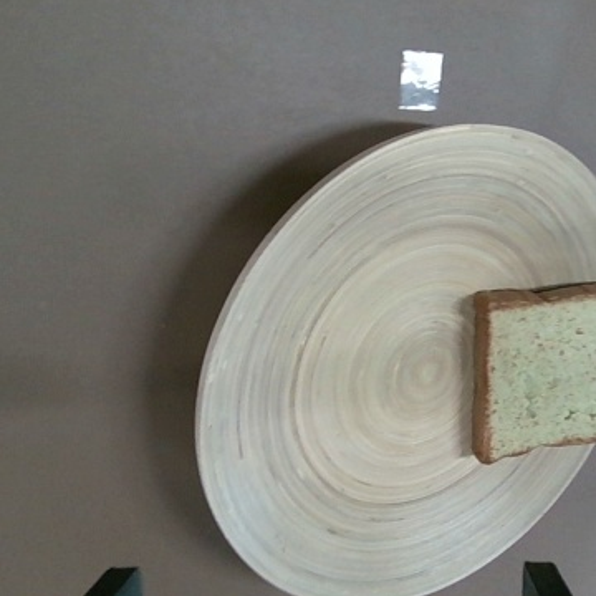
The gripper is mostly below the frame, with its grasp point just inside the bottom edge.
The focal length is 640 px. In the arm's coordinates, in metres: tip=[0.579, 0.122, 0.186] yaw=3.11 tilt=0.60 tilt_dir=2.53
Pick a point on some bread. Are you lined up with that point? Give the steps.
Bread: at (575, 361)
Going straight down, the gripper lands at: (160, 330)
Error right in the image: about 0.245 m
Error up in the image: about -0.060 m
Image right, in the arm's axes = (cos(yaw), sin(yaw)) = (cos(3.11), sin(3.11)) = (-1.000, 0.032)
Image up, in the arm's axes = (-sin(yaw), cos(yaw)) = (-0.032, -1.000)
Move = error right * image right + error up * image up = 0.245 * (-1.000, 0.032) + (-0.060) * (-0.032, -1.000) = (-0.243, 0.068) m
New position = tip + move = (0.579, 0.122) + (-0.243, 0.068) = (0.336, 0.190) m
Distance to move = sqrt((-0.243)^2 + 0.068^2) = 0.252 m
Lined up (within 0.02 m)? 0.252 >= 0.02, so no
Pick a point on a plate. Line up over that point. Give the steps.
Plate: at (350, 492)
Going straight down, the gripper lands at: (160, 330)
Error right in the image: about 0.094 m
Error up in the image: about -0.124 m
Image right, in the arm's axes = (cos(yaw), sin(yaw)) = (cos(3.11), sin(3.11)) = (-1.000, 0.032)
Image up, in the arm's axes = (-sin(yaw), cos(yaw)) = (-0.032, -1.000)
Move = error right * image right + error up * image up = 0.094 * (-1.000, 0.032) + (-0.124) * (-0.032, -1.000) = (-0.090, 0.127) m
New position = tip + move = (0.579, 0.122) + (-0.090, 0.127) = (0.489, 0.249) m
Distance to move = sqrt((-0.090)^2 + 0.127^2) = 0.156 m
Lined up already (within 0.02 m)? 0.156 >= 0.02, so no
